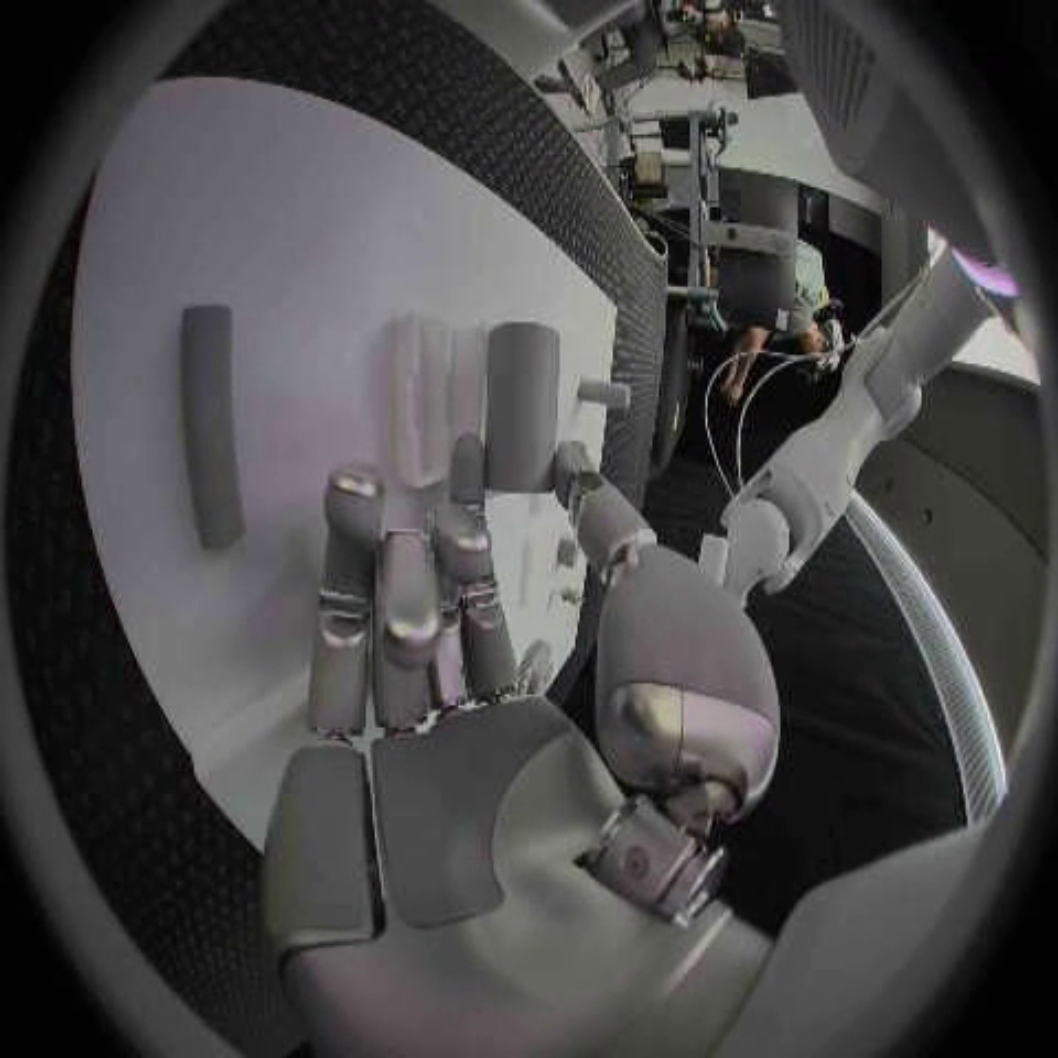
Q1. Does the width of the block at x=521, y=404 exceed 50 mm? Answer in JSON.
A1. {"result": false}

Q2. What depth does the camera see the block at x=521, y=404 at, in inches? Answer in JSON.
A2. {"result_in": 5.0}

